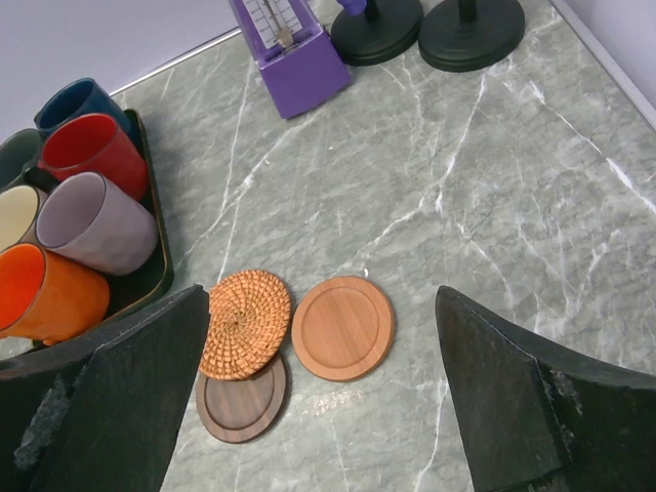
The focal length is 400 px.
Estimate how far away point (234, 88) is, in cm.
53.7
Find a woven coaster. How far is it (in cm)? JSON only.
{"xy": [249, 301], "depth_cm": 37.8}
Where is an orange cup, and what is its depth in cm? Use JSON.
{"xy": [53, 297], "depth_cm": 37.5}
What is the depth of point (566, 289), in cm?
30.0
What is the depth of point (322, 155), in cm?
43.6
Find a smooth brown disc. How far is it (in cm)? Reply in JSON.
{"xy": [342, 327], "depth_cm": 34.0}
